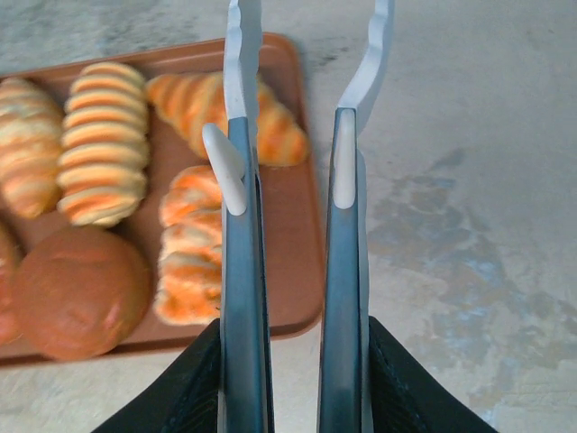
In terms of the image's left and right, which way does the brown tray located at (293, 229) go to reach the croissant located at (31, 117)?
Left.
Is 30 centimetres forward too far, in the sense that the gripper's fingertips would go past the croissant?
Yes.
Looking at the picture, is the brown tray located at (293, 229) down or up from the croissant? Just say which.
Down.
